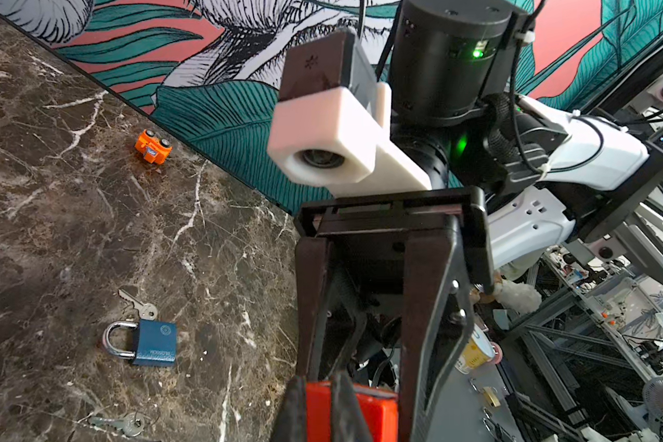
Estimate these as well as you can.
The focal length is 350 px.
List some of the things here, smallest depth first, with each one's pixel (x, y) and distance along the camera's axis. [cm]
- key: [131, 425], 27.4 cm
- blue padlock: [155, 341], 31.7 cm
- orange toy car: [154, 149], 48.3 cm

